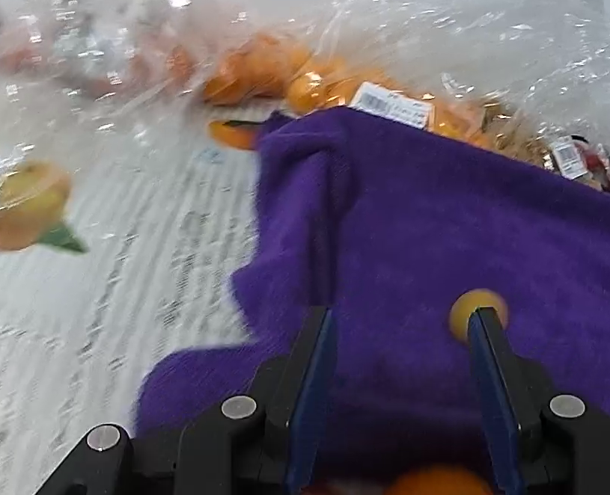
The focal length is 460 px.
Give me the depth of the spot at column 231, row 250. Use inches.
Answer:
~8.9 inches
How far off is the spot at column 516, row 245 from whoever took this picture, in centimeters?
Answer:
~27.3 centimeters
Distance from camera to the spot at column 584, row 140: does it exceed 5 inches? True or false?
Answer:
true
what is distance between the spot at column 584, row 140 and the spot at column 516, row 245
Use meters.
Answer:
~0.144 meters
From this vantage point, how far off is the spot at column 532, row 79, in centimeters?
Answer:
~34.6 centimeters
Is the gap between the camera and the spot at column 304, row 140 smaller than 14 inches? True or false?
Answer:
true
